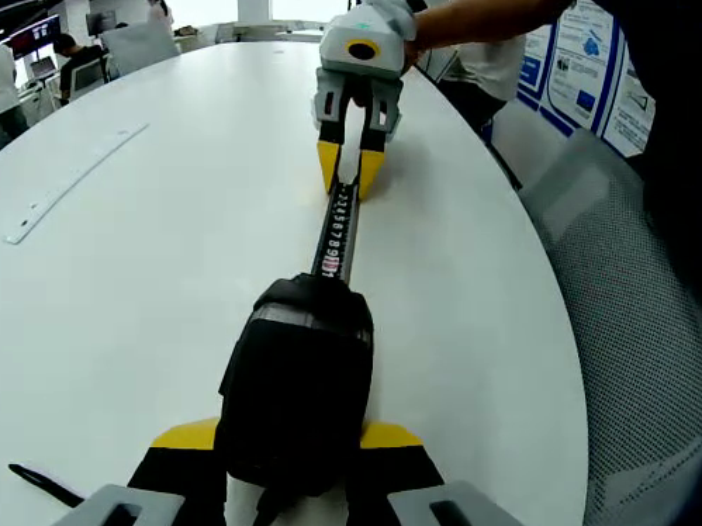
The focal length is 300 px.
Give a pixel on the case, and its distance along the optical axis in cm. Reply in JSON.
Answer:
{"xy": [296, 384], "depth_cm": 7.7}

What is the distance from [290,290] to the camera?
0.293 feet

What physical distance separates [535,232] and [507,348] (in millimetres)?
186

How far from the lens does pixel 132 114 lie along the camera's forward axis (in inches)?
16.02

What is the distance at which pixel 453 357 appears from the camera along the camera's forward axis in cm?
18.3

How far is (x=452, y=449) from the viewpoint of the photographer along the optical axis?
0.465ft

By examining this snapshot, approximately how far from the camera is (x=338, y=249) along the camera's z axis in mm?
220

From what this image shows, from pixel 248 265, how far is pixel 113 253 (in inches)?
4.77

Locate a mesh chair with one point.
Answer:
(633, 284)

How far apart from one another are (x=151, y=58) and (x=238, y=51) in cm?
47.8

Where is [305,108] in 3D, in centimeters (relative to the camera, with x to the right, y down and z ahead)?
(-6.6, -25.9, 44.9)

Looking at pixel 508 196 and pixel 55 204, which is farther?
pixel 508 196

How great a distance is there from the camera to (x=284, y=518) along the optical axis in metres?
0.103

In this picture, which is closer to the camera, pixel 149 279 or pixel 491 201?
pixel 149 279

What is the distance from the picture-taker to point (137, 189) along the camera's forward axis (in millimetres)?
248

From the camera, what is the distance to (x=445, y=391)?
166 millimetres

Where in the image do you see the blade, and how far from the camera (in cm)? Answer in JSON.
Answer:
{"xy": [338, 232], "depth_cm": 23.2}

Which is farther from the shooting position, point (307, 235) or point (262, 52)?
point (262, 52)

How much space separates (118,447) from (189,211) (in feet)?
0.661

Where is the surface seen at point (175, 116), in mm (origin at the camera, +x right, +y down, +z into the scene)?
(-285, -257, 396)
